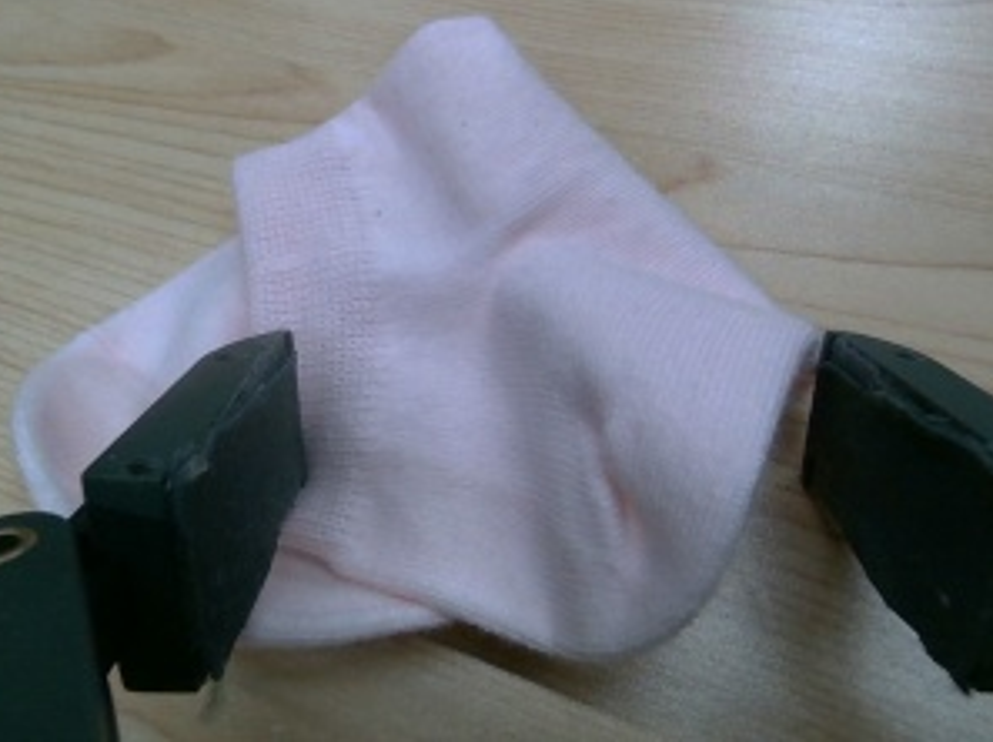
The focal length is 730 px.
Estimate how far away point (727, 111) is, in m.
0.137
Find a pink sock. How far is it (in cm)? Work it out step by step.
Location: (549, 352)
Opposite edges: (241, 239), (656, 636)
Span in pixels = sqrt((656 - 241)^2 + (636 - 239)^2) = 574 px
Actual span ≈ 7.9 cm
Depth = focal length * actual span / span in pixels = 730 * 7.9 / 574 = 10.0 cm
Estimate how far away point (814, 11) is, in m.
0.148
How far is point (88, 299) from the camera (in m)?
0.127
